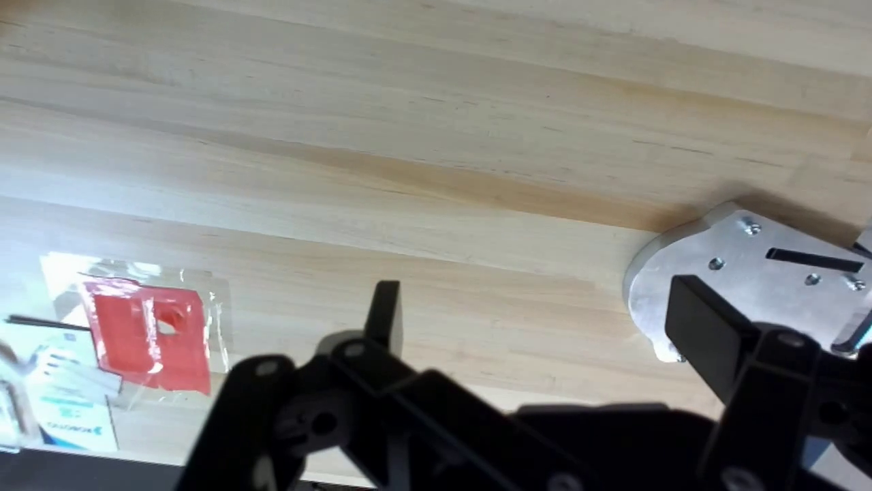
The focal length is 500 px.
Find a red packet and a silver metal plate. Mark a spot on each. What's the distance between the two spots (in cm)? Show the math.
Red packet: pixel (146, 321), depth ≈ 55.4 cm
Silver metal plate: pixel (804, 297), depth ≈ 48.7 cm
Gap in the image plane ≈ 68.0 cm
Depth gap = 55.4 - 48.7 = 6.7 cm
Distance = sqrt(gap in the image plane^2 + depth gap^2) = sqrt(68.0^2 + 6.7^2) = 68.3 cm
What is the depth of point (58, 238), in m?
0.504
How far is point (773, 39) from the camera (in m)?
0.388
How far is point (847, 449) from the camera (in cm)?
11.4
